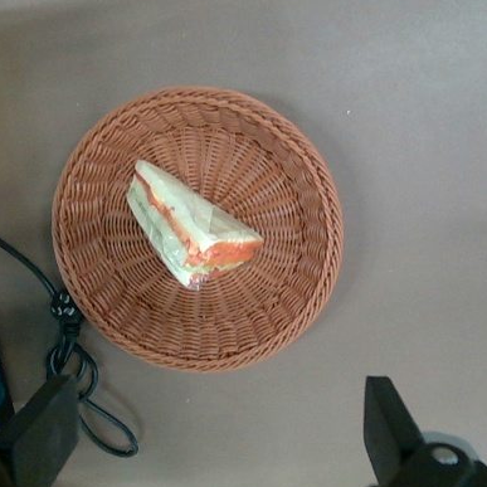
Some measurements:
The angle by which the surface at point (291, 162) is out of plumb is 29 degrees.
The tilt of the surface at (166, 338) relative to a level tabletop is 56 degrees.
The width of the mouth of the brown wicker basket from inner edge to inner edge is 273 mm.
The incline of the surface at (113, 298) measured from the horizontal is 54 degrees.
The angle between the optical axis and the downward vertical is 15 degrees.
